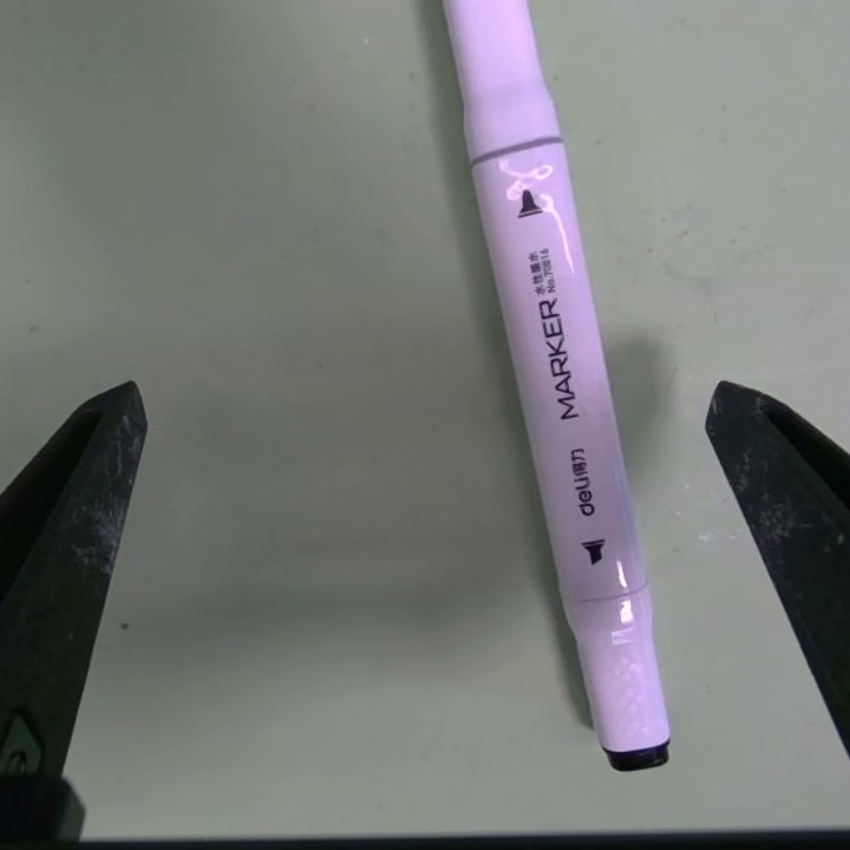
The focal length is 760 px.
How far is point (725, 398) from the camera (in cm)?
11.8
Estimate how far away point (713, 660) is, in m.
0.15
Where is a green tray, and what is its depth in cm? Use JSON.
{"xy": [86, 237], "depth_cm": 15.1}
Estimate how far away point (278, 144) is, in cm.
14.5
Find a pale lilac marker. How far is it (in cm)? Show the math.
Position in the image: (560, 353)
Opposite edges: (518, 390), (608, 373)
Span in the image = √((608 − 518)² + (390 − 373)²) = 92 px
Actual span ≈ 1.6 cm
Distance = focal length × actual span / span in the image = 760 × 1.6 / 92 = 13.2 cm
